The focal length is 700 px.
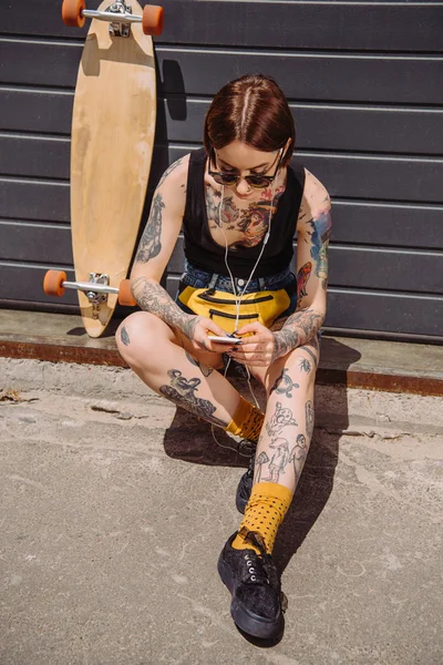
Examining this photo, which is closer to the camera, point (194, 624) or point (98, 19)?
point (194, 624)

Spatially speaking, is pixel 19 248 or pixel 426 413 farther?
pixel 19 248

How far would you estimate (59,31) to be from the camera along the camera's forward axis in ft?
10.4

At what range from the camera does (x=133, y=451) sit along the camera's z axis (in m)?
2.66

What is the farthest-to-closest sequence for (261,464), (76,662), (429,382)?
(429,382), (261,464), (76,662)

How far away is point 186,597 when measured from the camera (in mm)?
1929

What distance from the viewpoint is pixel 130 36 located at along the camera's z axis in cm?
308

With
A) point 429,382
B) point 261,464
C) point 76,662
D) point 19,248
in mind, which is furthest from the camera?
point 19,248

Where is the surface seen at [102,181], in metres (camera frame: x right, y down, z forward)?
(-0.55, -0.70, 3.21)

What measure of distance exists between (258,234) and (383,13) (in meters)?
1.25

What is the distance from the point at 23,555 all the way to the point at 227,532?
24.6 inches

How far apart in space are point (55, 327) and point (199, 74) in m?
1.33

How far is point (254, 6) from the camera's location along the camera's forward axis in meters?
3.02

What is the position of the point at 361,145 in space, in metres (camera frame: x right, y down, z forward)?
(0.62, -0.83, 3.10)

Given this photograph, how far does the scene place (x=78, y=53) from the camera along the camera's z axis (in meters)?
3.19

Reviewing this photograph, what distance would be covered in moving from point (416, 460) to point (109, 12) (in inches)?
88.9

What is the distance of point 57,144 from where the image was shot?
330 centimetres

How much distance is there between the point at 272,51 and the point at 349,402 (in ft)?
5.13

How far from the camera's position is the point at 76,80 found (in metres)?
3.18

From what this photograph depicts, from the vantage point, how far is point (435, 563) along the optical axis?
2.10 metres

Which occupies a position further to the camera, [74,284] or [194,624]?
[74,284]

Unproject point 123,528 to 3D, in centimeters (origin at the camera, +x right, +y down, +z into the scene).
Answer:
(-31, 62, 221)

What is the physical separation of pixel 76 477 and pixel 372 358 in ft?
4.50
